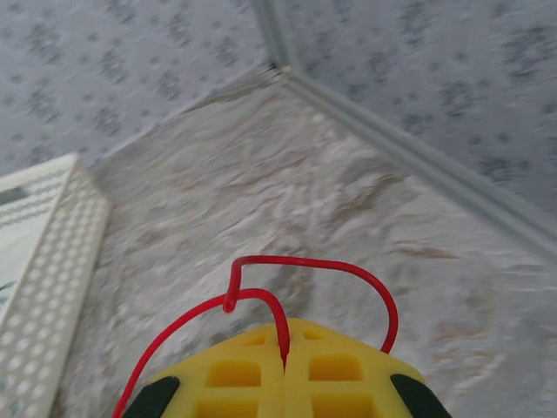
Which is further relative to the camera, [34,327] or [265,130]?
[265,130]

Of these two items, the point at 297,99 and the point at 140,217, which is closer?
the point at 140,217

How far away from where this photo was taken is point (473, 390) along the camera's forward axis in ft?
0.711

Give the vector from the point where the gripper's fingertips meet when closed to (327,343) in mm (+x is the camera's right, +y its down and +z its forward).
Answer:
(10, -5, -17)

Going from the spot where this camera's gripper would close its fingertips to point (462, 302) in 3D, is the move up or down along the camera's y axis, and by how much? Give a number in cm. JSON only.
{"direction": "down", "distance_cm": 3.4}

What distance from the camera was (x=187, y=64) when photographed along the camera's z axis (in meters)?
0.559

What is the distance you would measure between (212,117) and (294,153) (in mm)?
180

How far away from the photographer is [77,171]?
15.48 inches

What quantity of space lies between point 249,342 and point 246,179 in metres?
0.339

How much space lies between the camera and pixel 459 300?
9.94 inches

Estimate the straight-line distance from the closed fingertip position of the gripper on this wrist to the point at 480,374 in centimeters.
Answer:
19.7

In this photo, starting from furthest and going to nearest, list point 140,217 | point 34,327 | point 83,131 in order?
point 83,131 > point 140,217 > point 34,327

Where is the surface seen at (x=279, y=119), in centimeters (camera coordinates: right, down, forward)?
(0.0, -12.3, 46.6)

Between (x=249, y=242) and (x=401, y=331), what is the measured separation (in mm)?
165

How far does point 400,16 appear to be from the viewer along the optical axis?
0.343m

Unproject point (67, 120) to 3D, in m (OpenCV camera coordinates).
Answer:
(-0.326, -0.136, 0.517)

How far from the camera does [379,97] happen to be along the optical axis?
0.453 meters

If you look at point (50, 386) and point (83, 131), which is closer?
point (50, 386)

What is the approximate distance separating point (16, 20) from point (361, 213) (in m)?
0.488

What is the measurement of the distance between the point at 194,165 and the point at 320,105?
19.1 cm

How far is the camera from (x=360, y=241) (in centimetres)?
31.0

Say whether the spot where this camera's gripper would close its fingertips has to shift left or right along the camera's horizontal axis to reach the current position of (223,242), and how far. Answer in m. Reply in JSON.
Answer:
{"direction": "left", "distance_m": 0.060}

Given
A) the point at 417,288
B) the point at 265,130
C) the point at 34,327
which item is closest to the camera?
the point at 417,288

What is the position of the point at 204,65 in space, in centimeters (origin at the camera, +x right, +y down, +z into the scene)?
(-12.7, -24.4, 57.4)

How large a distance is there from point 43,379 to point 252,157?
1.007 feet

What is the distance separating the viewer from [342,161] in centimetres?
38.0

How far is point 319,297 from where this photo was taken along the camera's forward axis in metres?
0.288
